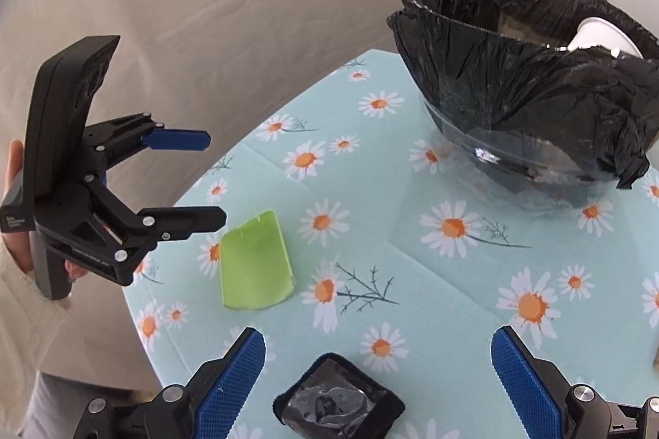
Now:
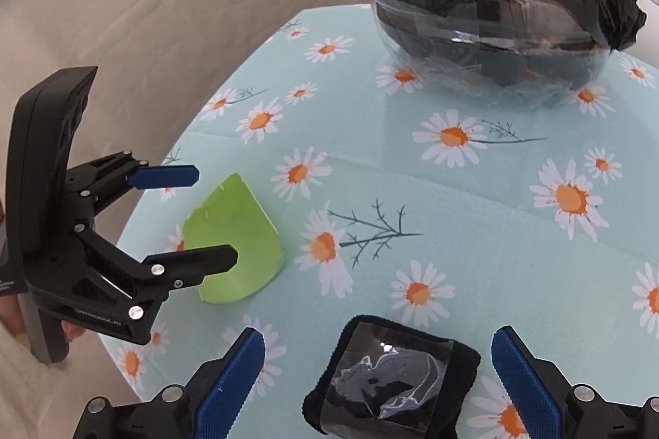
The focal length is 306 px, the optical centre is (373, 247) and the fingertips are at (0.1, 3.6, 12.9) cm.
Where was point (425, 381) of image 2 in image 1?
[354, 412]
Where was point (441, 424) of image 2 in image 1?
out of view
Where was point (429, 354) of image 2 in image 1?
[366, 395]
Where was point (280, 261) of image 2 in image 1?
[289, 291]
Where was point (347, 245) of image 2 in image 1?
[342, 295]
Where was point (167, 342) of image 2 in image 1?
[185, 321]
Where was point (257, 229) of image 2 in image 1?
[276, 259]
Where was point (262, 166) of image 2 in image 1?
[295, 205]
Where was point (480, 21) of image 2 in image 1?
[491, 146]
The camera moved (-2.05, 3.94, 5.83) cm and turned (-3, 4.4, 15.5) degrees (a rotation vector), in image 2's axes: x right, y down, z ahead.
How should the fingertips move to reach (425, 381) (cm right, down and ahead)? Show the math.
Same point in image 1: (354, 412)
Lens distortion: large, but it mostly cancels out here
Without the rotation = (354, 412) rotated by (3, -4.4, -15.5) degrees = (373, 395)
Disparity in x = 373 − 425 = -52 px
Pixels from centre = 373 − 373 = 0 px
Depth = (focal length × move right − pixels from centre × move ahead) ÷ disparity = (306 × (-2.05) − 0 × 5.83) ÷ (-52) = (-627.3 − 0) ÷ (-52) = -627.3 ÷ (-52) = 12.1 cm
Right of the camera ≈ 2.2 cm
Down from the camera ≈ 5.7 cm
From the fingertips = (right, down, depth) − fingertips = (2.2, 5.7, 12.1) − (0.1, 3.6, 12.9) = (2.1, 2.1, -0.8) cm
Would closing now pinch that exact spot? maybe
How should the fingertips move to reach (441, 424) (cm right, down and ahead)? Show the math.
Same point in image 1: out of view, so can't triangulate
Depth by eye ≈ 11.7 cm
Right of the camera ≈ 3.0 cm
Down from the camera ≈ 7.9 cm
From the fingertips = (right, down, depth) − fingertips = (3.0, 7.9, 11.7) − (0.1, 3.6, 12.9) = (2.9, 4.3, -1.2) cm
Would closing now pinch that exact spot? no
